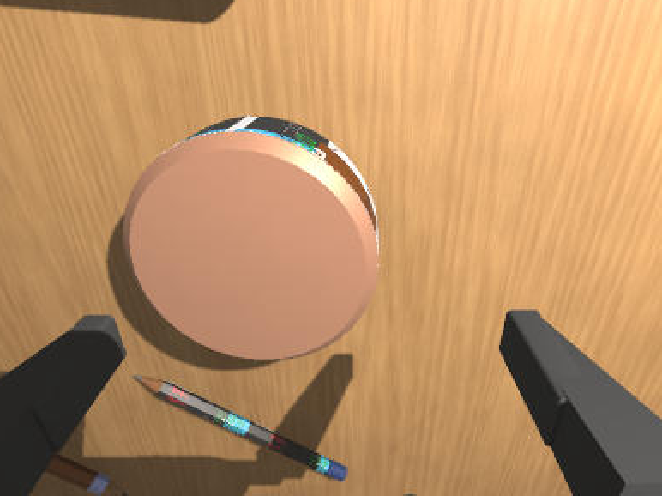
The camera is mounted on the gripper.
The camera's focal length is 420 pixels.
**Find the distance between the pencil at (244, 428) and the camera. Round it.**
9 inches

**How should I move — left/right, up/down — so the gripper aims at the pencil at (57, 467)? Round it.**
6 inches to the left and 6 inches down

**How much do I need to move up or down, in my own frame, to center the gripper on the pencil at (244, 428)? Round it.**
4 inches down

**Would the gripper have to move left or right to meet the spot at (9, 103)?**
Left

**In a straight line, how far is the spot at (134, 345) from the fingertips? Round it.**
5 inches

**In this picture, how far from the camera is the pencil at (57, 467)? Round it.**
9 inches

